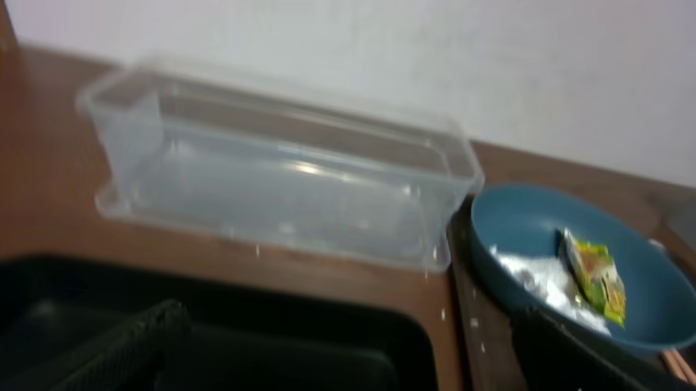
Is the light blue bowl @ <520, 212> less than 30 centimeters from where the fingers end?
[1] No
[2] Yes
[1]
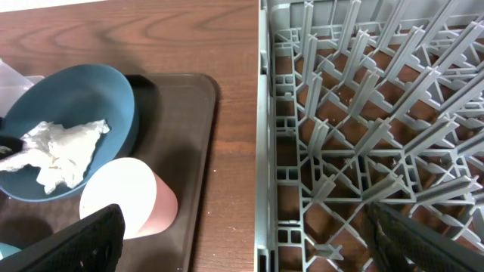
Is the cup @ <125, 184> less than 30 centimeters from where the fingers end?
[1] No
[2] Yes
[2]
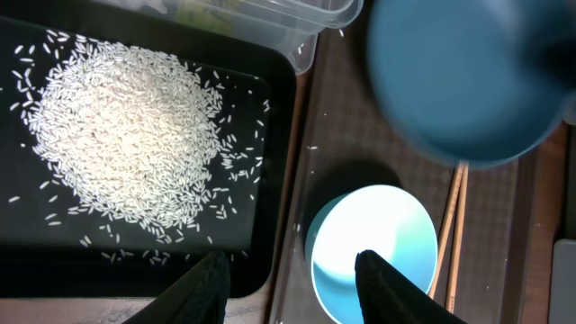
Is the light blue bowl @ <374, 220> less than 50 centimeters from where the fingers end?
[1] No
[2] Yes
[2]
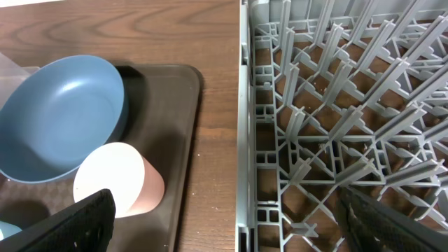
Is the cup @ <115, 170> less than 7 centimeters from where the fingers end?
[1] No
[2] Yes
[1]
